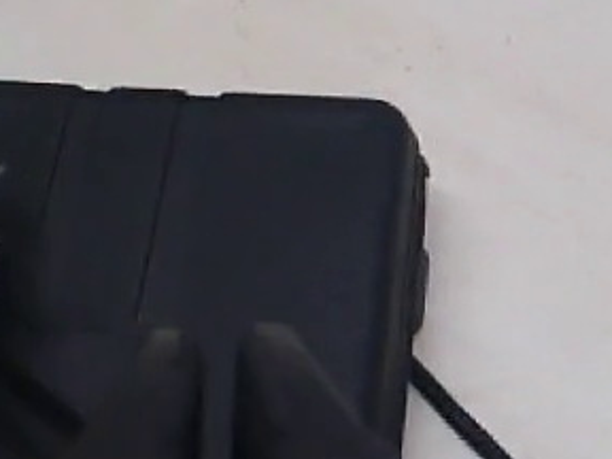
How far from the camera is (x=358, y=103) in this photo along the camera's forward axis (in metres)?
0.323

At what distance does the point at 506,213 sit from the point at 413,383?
6.6cm

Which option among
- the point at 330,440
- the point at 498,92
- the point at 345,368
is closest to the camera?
the point at 330,440

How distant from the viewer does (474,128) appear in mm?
376

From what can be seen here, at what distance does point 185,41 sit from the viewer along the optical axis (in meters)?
0.411

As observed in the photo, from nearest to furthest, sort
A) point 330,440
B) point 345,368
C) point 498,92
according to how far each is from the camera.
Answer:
point 330,440, point 345,368, point 498,92

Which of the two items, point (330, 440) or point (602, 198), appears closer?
point (330, 440)

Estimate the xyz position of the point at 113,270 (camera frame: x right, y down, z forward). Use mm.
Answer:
(-58, 13, 315)

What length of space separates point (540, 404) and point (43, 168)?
0.568ft

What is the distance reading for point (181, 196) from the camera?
320 millimetres

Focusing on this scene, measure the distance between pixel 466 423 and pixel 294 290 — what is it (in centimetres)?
7.8

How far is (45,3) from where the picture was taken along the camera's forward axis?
1.413 feet

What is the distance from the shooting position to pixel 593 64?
0.378 metres

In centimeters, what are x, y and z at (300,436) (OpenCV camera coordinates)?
(-0.1, 1.8, 9.2)

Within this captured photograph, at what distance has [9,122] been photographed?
1.131 ft

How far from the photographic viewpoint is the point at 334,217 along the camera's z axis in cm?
30.6

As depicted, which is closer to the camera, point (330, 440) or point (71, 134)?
point (330, 440)

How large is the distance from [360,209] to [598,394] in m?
0.097

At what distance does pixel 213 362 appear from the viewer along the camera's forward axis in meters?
0.298

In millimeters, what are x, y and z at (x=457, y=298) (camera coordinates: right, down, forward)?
(49, 22, 355)

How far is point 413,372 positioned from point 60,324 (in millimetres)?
115

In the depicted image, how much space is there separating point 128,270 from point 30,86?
0.269 feet

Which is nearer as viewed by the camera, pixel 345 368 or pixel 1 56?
pixel 345 368
